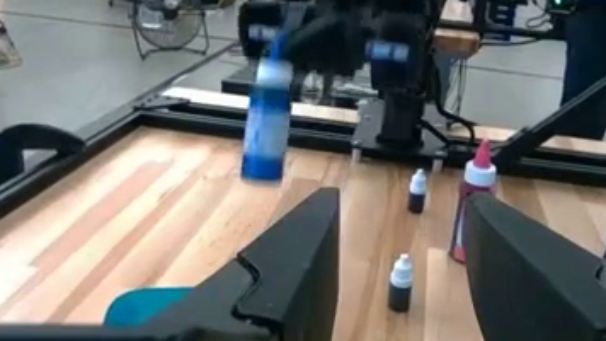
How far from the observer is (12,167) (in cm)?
67.8

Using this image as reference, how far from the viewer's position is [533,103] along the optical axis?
10.546 feet

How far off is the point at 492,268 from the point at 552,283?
0.064 ft

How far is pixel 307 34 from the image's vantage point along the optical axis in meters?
0.469

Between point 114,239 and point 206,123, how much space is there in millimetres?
306

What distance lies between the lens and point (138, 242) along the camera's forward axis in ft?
1.818

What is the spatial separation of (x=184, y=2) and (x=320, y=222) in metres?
4.890

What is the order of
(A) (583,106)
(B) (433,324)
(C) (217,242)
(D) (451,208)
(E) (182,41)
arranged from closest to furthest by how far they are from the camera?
1. (B) (433,324)
2. (C) (217,242)
3. (D) (451,208)
4. (A) (583,106)
5. (E) (182,41)

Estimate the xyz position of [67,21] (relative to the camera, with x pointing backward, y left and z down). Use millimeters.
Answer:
(-5429, 2246, -1438)

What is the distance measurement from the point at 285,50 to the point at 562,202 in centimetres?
43.0

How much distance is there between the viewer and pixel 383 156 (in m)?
0.757

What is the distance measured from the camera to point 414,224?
24.00 inches

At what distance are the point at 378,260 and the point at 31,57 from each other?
4494mm

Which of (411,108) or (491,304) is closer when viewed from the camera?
(491,304)

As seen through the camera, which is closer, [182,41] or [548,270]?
[548,270]

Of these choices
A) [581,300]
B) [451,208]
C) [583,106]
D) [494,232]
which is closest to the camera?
[581,300]

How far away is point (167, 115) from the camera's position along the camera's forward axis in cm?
85.1

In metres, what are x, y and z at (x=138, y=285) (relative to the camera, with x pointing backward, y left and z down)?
(-0.493, 0.137, 0.096)

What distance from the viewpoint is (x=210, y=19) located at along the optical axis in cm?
499.3

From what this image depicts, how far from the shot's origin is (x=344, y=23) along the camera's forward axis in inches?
18.73

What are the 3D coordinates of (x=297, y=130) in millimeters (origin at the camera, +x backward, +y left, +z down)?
(-823, 7, -60)

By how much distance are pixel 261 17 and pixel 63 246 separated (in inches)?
11.11

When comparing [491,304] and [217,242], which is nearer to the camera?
[491,304]
